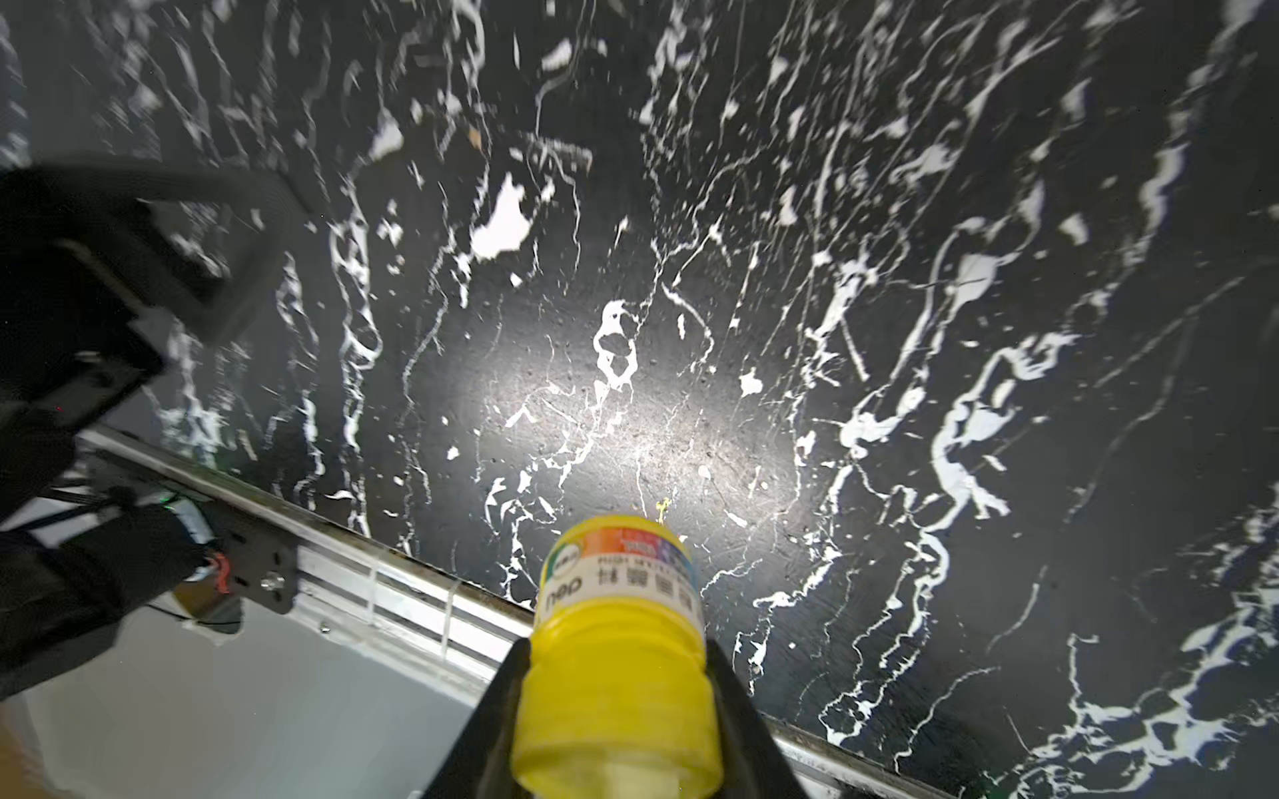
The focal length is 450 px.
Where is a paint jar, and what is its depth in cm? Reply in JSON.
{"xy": [615, 717], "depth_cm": 6.3}
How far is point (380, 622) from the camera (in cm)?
33.5
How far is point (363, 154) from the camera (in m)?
0.235
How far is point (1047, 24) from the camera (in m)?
0.161
